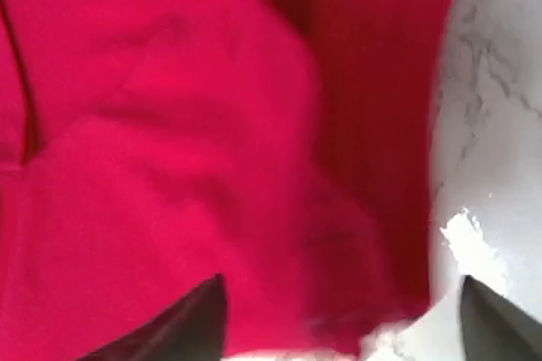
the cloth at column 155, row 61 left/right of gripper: left
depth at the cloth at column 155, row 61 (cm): 22
